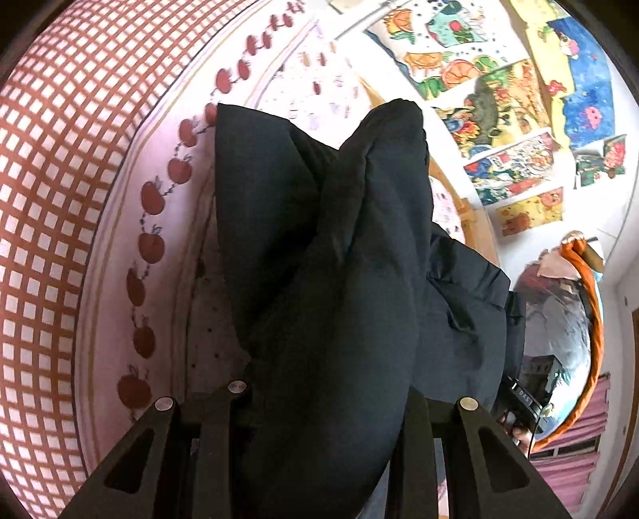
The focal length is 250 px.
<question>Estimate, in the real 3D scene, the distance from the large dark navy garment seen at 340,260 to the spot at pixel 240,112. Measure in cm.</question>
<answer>Roughly 11.1 centimeters in a straight line.</answer>
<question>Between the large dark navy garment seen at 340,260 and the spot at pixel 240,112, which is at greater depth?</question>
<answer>The spot at pixel 240,112 is further.</answer>
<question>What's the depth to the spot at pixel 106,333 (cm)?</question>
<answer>Estimated at 7.9 centimeters.</answer>
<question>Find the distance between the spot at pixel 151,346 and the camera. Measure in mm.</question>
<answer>Somewhere near 100 millimeters.</answer>
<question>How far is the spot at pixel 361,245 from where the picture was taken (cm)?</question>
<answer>Close to 8.4 centimeters.</answer>
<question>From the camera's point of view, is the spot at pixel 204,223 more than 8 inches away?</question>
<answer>no</answer>
